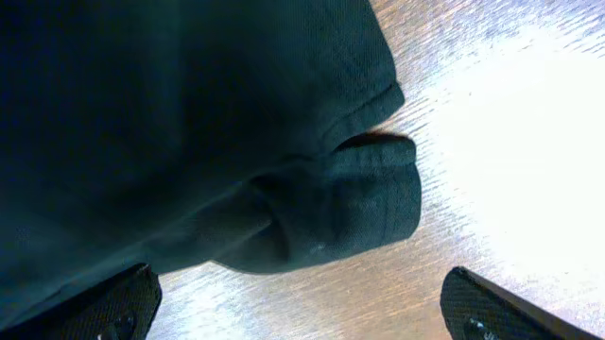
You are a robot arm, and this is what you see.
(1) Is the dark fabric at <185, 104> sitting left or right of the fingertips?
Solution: Easy: left.
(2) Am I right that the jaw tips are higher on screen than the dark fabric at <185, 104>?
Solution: No.
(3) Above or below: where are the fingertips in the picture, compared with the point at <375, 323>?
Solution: In the picture, the fingertips are above the point at <375, 323>.
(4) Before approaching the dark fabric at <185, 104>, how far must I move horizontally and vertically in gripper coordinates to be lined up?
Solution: Move 1.9 in to the left and 1.7 in up.
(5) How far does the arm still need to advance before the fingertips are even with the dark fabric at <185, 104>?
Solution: Approximately 2.1 in.
